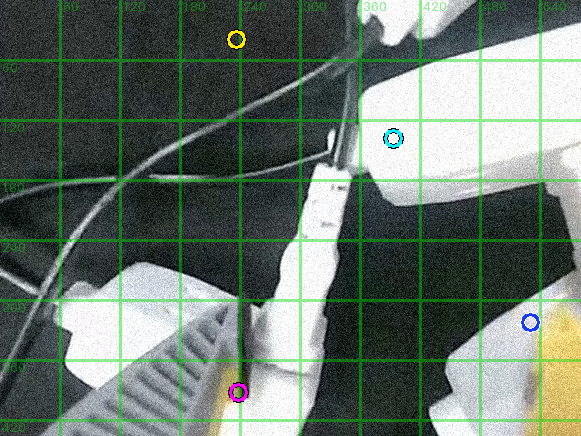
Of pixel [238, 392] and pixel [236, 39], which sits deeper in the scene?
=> pixel [236, 39]
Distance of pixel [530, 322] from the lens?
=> around 5.0 inches
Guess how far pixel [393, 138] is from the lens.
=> around 4.5 inches
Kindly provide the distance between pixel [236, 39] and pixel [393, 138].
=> around 1.8 inches
